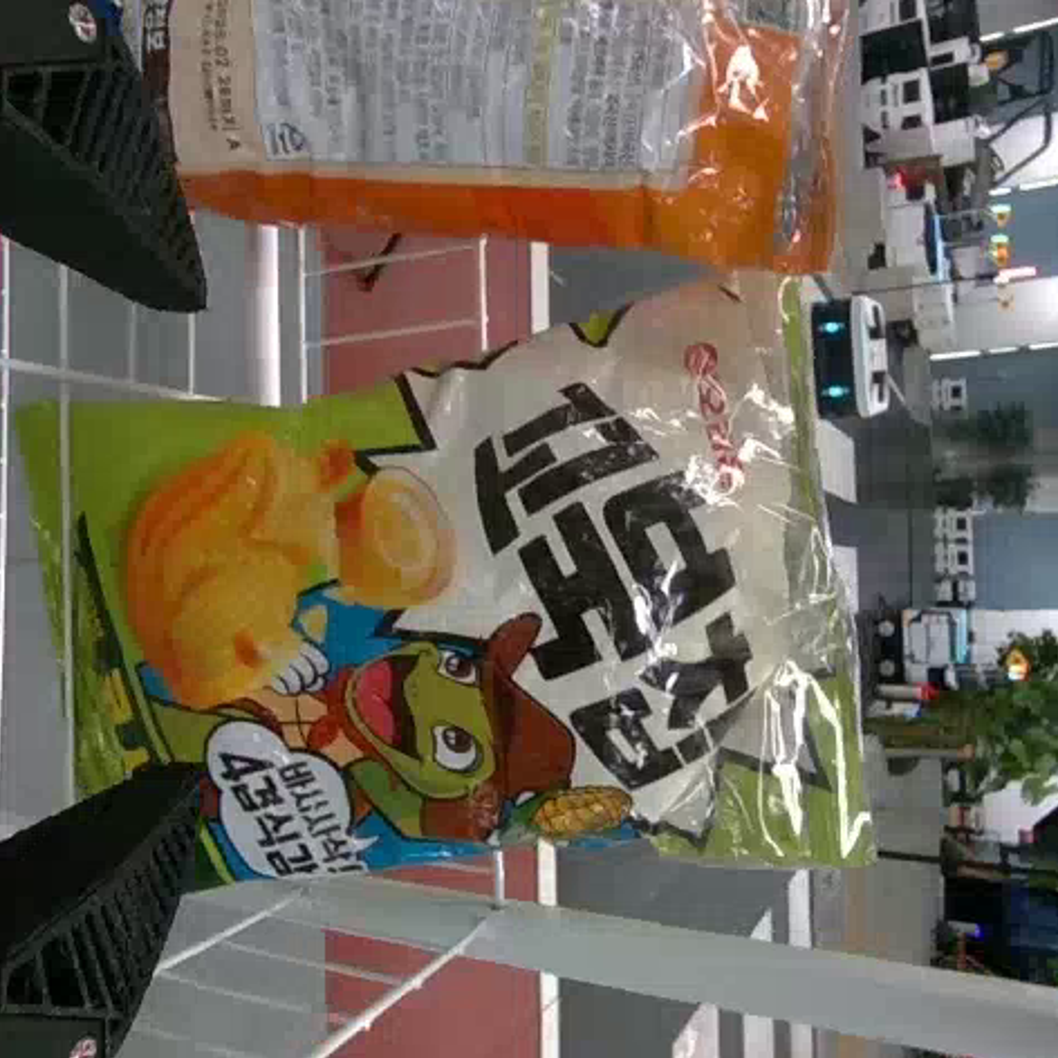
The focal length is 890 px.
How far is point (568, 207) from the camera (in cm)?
22.5
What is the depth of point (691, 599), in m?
0.230
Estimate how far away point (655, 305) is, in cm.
25.6
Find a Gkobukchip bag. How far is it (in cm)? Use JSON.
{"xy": [487, 608], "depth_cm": 23.3}
